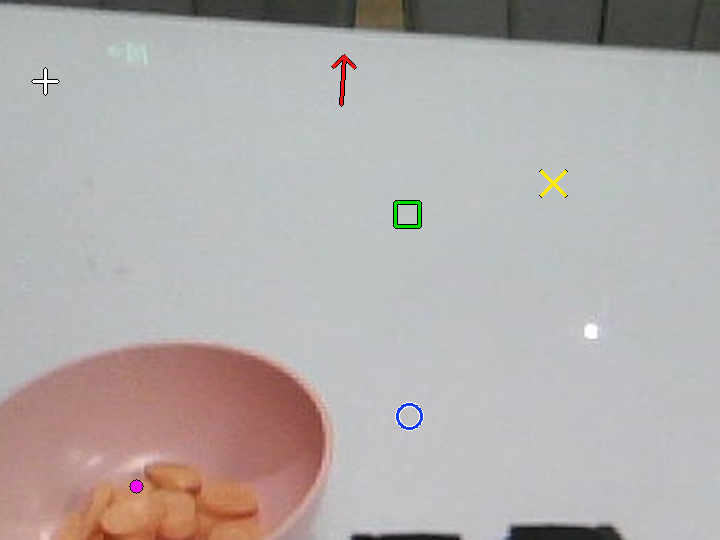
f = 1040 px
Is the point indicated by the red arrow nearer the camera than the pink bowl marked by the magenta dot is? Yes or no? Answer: no
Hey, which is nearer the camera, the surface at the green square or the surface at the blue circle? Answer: surface at the blue circle
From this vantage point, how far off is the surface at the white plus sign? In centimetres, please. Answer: 81.8
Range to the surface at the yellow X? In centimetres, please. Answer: 66.8
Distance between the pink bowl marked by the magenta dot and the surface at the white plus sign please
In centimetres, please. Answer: 47.4
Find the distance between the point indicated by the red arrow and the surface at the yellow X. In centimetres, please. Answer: 26.0
